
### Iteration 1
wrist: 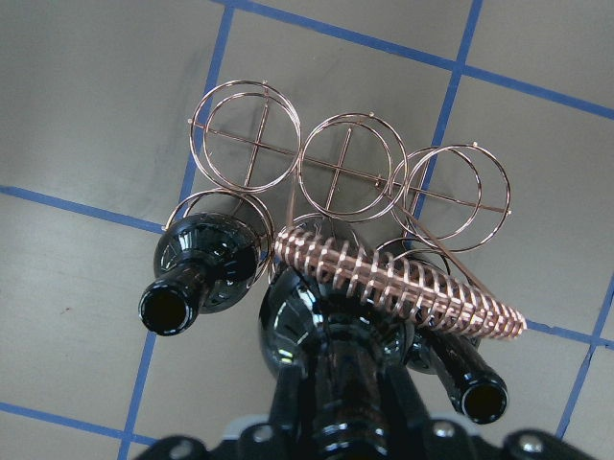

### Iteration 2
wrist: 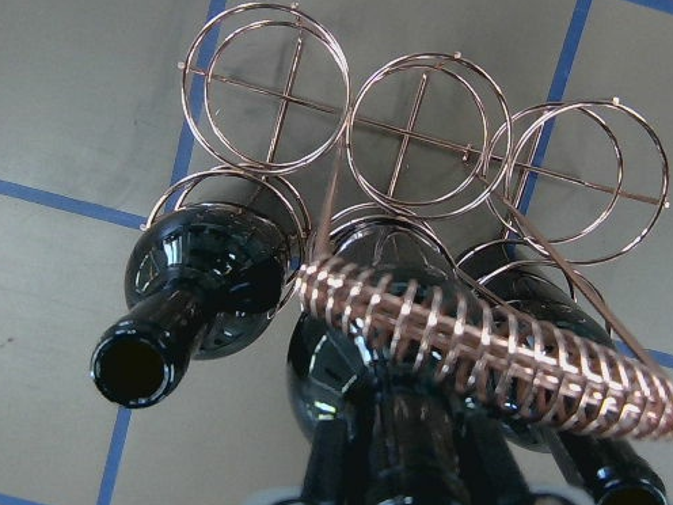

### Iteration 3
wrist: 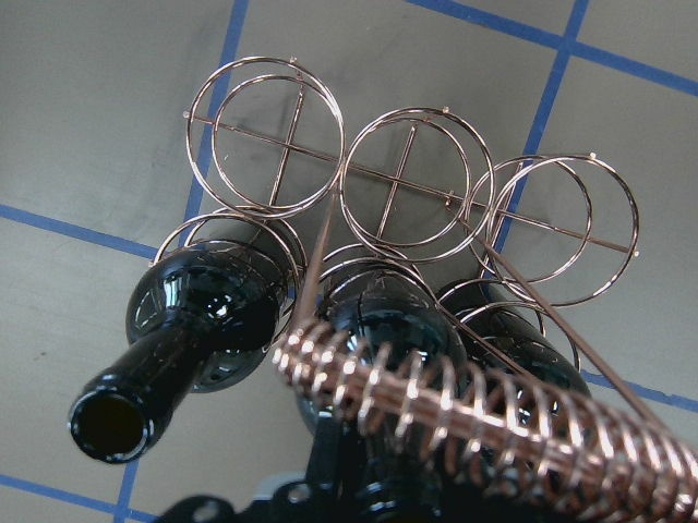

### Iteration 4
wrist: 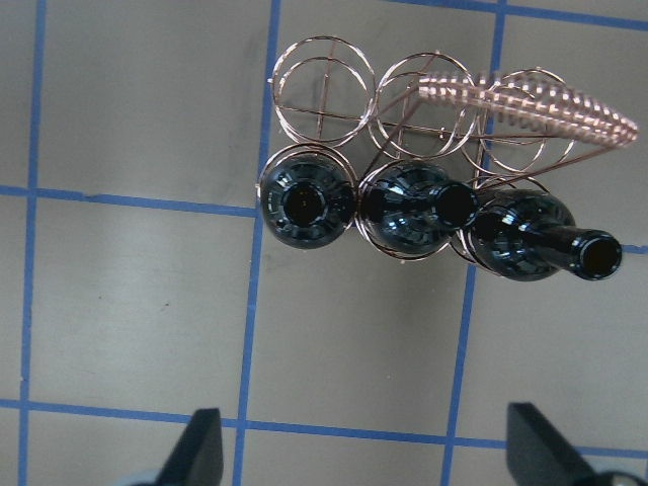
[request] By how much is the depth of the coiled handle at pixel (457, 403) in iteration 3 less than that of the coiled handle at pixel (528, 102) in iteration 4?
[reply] 3.5in
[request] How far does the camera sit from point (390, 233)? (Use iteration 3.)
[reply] approximately 15.6in
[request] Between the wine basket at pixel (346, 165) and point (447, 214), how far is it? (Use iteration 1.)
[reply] approximately 4.7in
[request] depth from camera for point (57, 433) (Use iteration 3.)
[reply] approximately 17.1in
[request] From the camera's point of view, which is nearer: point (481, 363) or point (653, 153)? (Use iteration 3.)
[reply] point (481, 363)
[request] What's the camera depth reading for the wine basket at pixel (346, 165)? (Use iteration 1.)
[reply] approximately 18.1in
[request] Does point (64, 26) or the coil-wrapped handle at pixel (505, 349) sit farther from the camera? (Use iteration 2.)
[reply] point (64, 26)
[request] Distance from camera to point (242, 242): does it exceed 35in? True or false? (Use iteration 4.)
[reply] false
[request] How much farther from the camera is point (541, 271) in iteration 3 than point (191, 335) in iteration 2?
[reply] 7.3in
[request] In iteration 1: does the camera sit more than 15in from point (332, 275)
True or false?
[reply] false
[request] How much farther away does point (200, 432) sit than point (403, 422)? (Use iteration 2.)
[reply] approximately 13.5in
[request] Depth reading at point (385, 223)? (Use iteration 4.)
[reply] approximately 13.1in
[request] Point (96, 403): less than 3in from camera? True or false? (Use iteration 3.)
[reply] false
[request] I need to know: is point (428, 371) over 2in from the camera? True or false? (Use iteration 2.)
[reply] true
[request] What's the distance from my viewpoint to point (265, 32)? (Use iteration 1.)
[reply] approximately 17.2in
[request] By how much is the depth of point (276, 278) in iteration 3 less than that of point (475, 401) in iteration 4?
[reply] 10.2in
